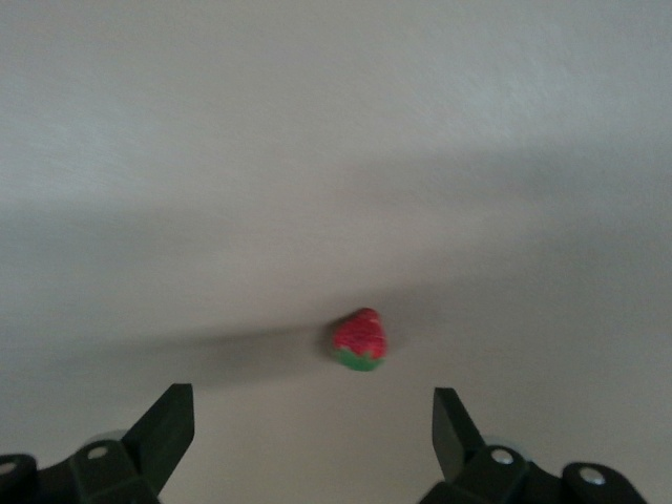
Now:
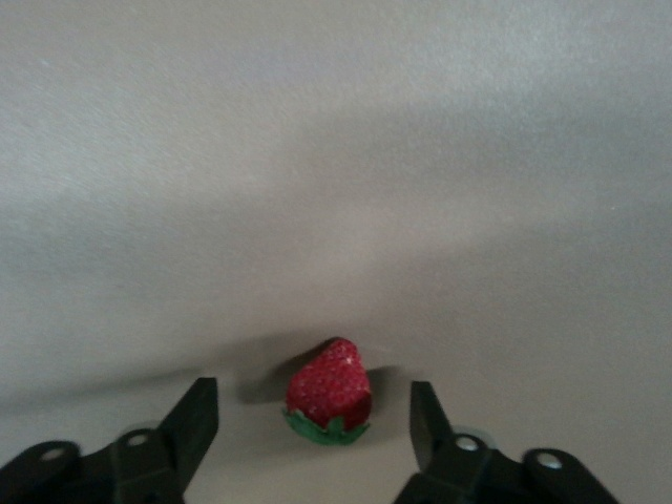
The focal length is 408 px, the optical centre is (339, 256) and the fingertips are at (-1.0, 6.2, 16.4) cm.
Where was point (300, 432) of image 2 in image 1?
[335, 360]
